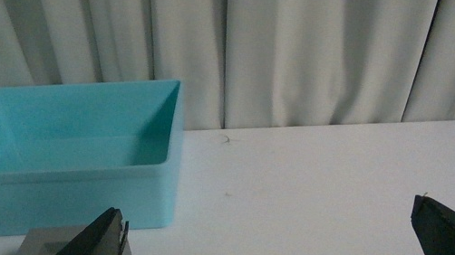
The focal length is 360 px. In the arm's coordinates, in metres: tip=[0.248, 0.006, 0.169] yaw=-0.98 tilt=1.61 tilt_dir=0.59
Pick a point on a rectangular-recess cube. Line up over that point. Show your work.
Rectangular-recess cube: at (38, 251)
Where the gripper would land: below the image
Error right in the image ~ -0.177 m
Error up in the image ~ 0.150 m
Image right, in the arm's axes = (cos(yaw), sin(yaw)) = (cos(-0.98), sin(-0.98)) = (0.557, -0.830)
Image up, in the arm's axes = (-sin(yaw), cos(yaw)) = (0.830, 0.557)
Move = error right * image right + error up * image up = -0.177 * (0.557, -0.830) + 0.150 * (0.830, 0.557) = (0.026, 0.230) m
Goal = tip + move = (0.248, 0.006) + (0.026, 0.230) = (0.274, 0.236) m
Distance to move = sqrt(0.026**2 + 0.230**2) = 0.231 m
Lined up already (within 0.02 m)? 0.231 >= 0.02, so no
